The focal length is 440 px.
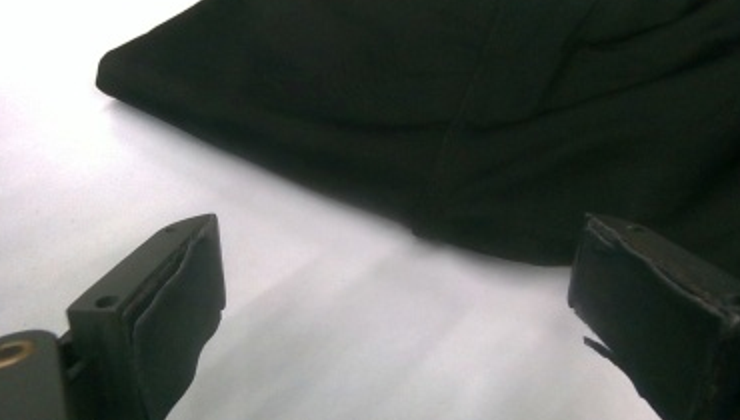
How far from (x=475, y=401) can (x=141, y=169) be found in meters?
0.127

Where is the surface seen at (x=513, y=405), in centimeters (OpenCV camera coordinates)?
(3.9, 5.3, 11.9)

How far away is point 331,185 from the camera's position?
14.0cm

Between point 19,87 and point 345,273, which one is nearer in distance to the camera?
point 345,273

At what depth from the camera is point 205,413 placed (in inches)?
4.31

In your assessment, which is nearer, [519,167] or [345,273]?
[345,273]

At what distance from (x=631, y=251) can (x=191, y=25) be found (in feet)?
0.564

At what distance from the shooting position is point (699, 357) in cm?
6.5

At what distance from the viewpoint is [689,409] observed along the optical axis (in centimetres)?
6.8

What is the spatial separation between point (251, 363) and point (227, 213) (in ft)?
0.157

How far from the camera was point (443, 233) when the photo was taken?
0.440ft

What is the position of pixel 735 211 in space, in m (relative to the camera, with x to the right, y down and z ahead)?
(0.129, 0.000, 0.157)

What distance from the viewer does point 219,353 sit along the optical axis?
11.7cm

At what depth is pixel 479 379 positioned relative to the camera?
0.121 meters

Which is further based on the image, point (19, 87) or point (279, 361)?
point (19, 87)

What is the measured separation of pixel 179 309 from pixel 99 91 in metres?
0.122

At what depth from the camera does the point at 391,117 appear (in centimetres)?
16.5

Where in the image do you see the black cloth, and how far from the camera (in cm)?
[491,101], 17.7 cm
